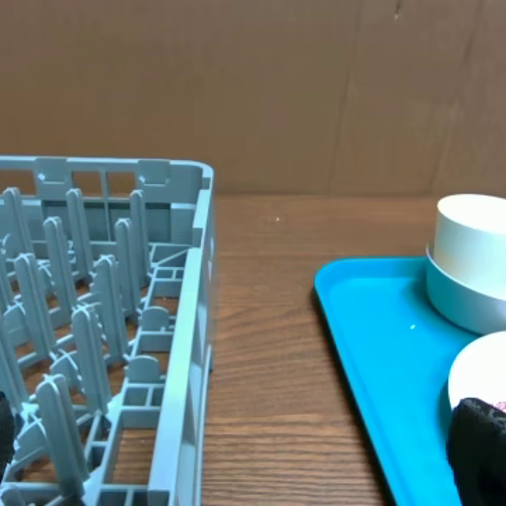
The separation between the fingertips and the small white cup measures 0.346 m.
